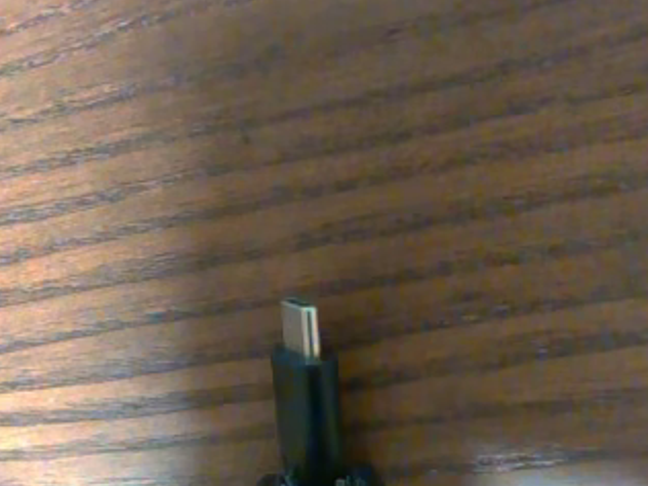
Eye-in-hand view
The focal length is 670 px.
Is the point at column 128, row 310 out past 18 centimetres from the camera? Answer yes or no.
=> no
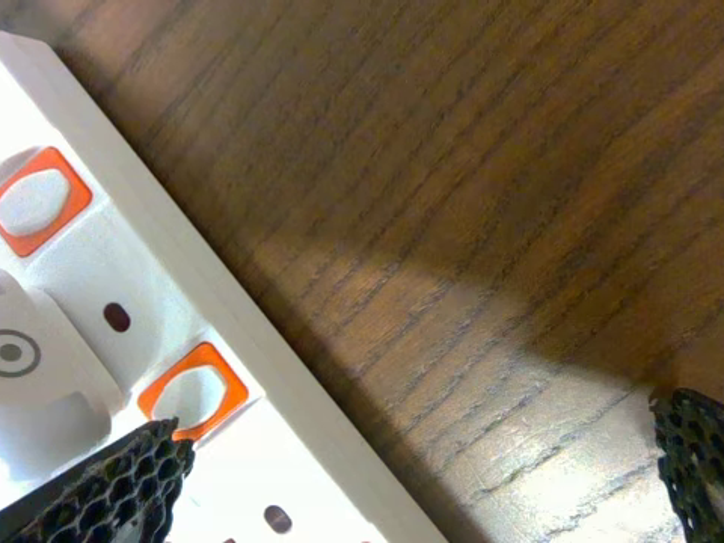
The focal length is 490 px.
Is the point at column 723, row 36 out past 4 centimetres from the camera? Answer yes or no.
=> yes
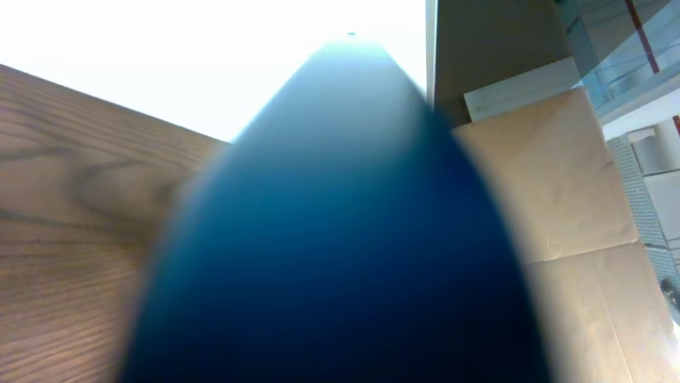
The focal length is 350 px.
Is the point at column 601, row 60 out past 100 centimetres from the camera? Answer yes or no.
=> yes
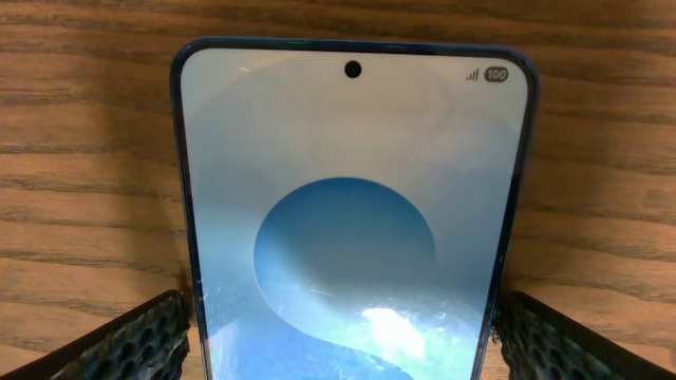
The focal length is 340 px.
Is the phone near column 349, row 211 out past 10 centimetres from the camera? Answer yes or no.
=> no
